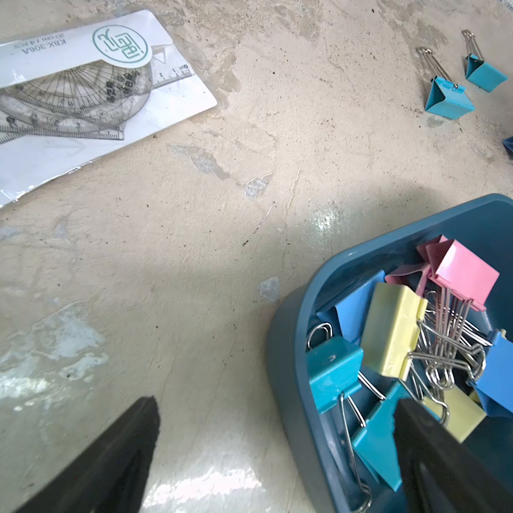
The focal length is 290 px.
Input: Which direction in the image, down or up, should the blue clip at (502, 387) be moved toward the yellow clip at (396, 305)? Return JSON.
Output: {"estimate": "up"}
Input: Would a person carrying the blue clip at (502, 387) over to the yellow clip at (396, 305) have to move it toward the right or the left side of the photo? Return JSON.
Output: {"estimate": "left"}
Input: Looking at this image, is the yellow clip at (396, 305) too wide for a gripper whose fingers open to 0.01 meters? Return JSON.
Output: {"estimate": true}
